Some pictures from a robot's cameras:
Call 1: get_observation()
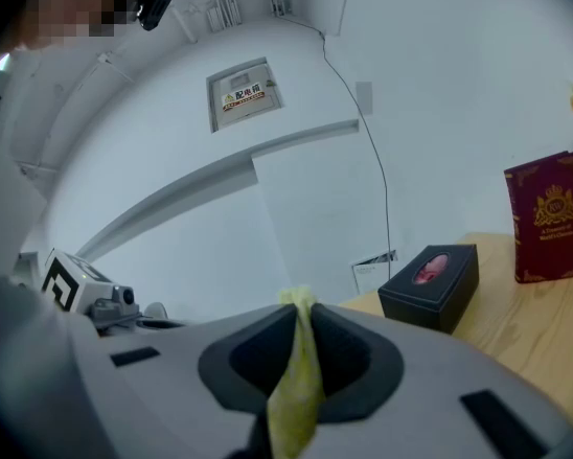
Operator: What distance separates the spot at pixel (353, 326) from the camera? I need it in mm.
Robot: 68 mm.
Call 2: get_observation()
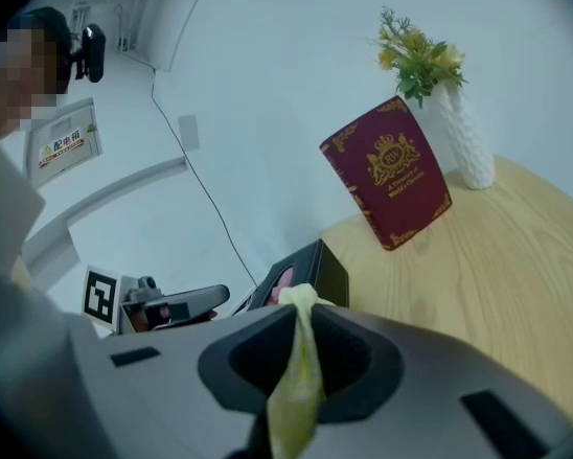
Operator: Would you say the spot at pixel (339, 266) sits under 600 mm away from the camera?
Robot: Yes
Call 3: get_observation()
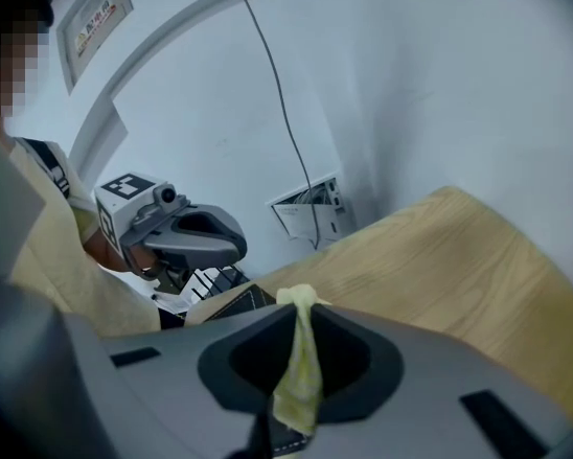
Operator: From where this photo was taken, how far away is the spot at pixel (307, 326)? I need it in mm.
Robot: Around 101 mm.
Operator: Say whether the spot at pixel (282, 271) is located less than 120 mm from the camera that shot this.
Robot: No
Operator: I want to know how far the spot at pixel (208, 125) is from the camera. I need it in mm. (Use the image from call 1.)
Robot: The depth is 842 mm.
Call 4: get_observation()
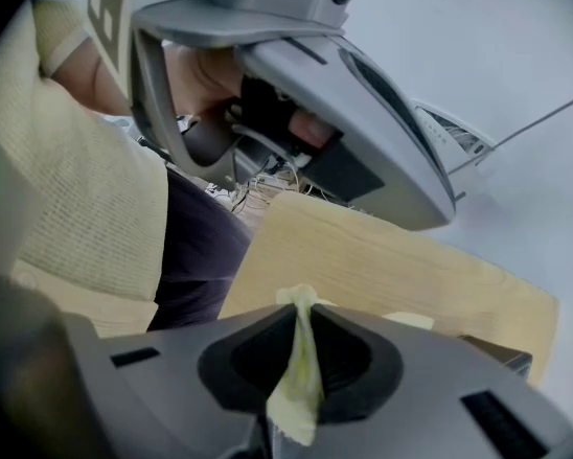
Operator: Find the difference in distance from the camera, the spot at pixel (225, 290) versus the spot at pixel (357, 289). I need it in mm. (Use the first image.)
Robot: My estimate is 167 mm.
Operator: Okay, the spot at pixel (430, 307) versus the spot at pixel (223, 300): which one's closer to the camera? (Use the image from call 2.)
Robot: Looks like the spot at pixel (430, 307).
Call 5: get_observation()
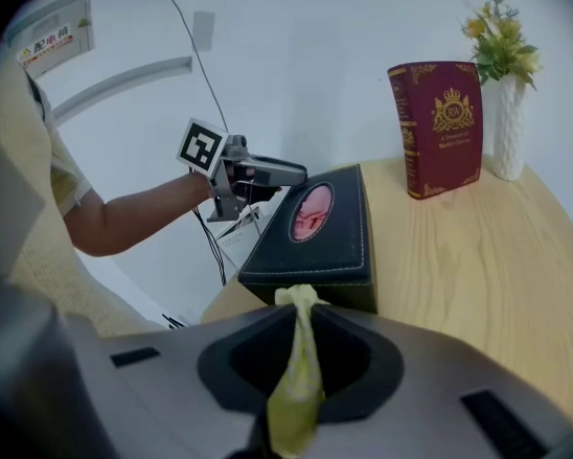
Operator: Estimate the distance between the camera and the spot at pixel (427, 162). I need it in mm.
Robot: Close to 185 mm.
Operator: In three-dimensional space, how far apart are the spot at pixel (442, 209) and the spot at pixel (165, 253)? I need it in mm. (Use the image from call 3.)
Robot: My estimate is 360 mm.
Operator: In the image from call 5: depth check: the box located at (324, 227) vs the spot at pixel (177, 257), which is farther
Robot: It would be the spot at pixel (177, 257).
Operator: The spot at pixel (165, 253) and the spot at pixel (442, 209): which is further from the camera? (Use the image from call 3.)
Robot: The spot at pixel (442, 209) is the more distant one.
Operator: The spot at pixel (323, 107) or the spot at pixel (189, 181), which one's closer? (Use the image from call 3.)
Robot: Closer: the spot at pixel (323, 107)
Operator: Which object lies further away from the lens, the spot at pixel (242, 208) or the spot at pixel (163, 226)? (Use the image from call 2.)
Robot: Farther: the spot at pixel (242, 208)
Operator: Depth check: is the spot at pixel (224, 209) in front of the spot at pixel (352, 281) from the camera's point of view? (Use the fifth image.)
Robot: No
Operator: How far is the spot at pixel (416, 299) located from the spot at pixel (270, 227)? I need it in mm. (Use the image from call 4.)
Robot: Estimated: 196 mm.
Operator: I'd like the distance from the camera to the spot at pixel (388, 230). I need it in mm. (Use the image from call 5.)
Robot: Depth: 221 mm.
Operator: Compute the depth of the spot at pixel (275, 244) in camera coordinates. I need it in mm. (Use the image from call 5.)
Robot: 163 mm.
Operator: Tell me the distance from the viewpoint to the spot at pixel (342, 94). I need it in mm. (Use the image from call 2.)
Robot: Roughly 331 mm from the viewpoint.
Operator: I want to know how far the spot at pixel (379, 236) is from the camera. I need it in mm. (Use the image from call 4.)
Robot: Its depth is about 165 mm.
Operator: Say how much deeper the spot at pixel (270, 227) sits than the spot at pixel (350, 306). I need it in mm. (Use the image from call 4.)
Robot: 55 mm more distance.
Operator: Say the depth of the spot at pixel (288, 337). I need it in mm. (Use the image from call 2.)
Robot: The depth is 95 mm.
